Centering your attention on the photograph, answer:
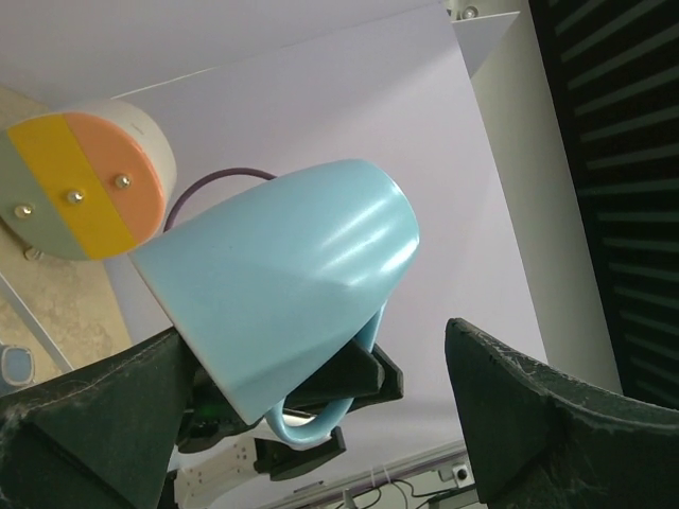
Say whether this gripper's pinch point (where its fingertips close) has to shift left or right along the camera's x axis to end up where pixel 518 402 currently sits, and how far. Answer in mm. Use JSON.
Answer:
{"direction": "right", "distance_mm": 45}

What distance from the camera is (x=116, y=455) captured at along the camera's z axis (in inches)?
3.60

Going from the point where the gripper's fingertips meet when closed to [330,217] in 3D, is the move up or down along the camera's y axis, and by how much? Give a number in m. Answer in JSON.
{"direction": "up", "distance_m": 0.039}

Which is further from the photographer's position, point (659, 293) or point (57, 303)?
point (659, 293)

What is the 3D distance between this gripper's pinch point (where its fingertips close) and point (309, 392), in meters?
0.067

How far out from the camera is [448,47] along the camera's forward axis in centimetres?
94.7

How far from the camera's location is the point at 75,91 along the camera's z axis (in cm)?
85.3

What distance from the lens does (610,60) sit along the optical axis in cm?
203.8

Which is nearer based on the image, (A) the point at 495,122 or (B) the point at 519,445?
(B) the point at 519,445

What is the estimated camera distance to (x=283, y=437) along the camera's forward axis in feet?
0.599

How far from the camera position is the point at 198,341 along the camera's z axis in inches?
4.91

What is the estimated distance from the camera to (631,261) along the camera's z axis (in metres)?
2.217

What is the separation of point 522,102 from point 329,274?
8.554 ft

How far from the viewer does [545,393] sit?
0.079 metres

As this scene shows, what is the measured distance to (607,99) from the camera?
2.107 metres

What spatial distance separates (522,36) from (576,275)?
1425mm

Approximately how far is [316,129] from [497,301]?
0.591 metres

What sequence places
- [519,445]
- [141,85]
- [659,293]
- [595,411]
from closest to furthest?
[595,411] → [519,445] → [141,85] → [659,293]

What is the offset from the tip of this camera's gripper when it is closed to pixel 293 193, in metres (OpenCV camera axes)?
(-0.011, -0.049, 0.007)

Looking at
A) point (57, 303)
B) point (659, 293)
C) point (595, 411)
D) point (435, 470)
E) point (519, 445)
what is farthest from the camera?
point (659, 293)

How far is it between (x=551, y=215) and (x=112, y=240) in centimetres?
236.6

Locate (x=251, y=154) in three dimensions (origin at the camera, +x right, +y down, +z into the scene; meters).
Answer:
(-0.214, -0.239, 0.951)

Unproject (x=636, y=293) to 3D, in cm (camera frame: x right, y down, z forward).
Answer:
(160.6, 19.3, 225.0)

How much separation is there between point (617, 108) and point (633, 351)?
1.366m

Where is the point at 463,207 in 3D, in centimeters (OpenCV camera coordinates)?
(27.9, -12.0, 97.3)

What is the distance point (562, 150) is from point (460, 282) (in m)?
1.860

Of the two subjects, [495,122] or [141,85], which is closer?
[141,85]
